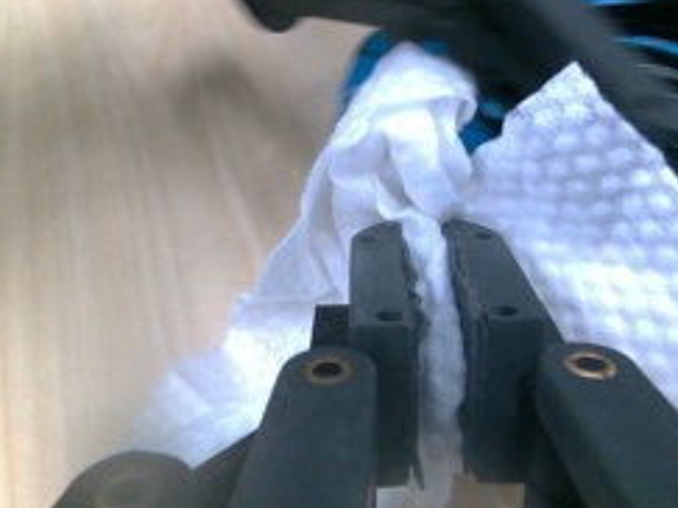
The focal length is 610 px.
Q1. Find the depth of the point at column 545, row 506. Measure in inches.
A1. 2.5 inches, roughly.

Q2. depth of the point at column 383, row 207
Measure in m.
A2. About 0.087 meters.

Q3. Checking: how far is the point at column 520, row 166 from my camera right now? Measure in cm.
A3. That's 8.3 centimeters.

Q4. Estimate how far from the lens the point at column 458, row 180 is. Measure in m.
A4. Depth: 0.088 meters.

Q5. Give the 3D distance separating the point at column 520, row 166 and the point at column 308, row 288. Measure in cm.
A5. Around 4.2 centimeters, point to point.

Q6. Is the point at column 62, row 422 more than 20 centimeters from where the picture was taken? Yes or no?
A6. No.

